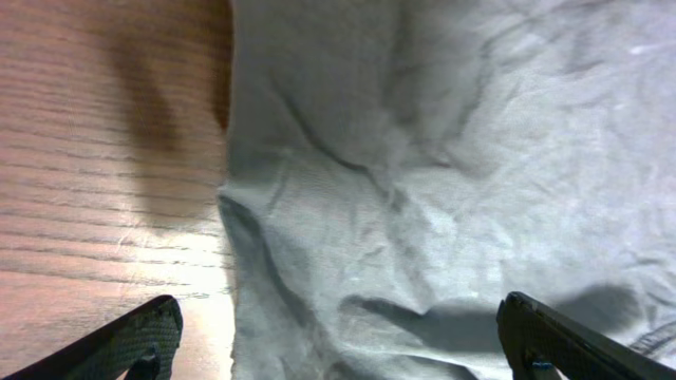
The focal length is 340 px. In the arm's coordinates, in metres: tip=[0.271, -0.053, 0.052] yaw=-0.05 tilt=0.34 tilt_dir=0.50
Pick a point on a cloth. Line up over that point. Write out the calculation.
Cloth: pixel (451, 138)
Going straight down, the gripper lands at: (297, 226)
Gap right in the picture ≈ 0.075 m
Gap up in the picture ≈ 0.037 m
Picture right, in the arm's axes = (cos(yaw), sin(yaw)) = (cos(-0.05), sin(-0.05)) = (0.999, -0.050)
Picture up, in the arm's axes = (-sin(yaw), cos(yaw)) = (0.050, 0.999)
Move = gap right * picture right + gap up * picture up = 0.075 * (0.999, -0.050) + 0.037 * (0.050, 0.999) = (0.077, 0.033) m
Target = tip + move = (0.271, -0.053) + (0.077, 0.033) = (0.348, -0.020) m
Length of the move = sqrt(0.077^2 + 0.033^2) = 0.084 m
Lined up to begin with (within 0.02 m)? 0.084 >= 0.02, so no
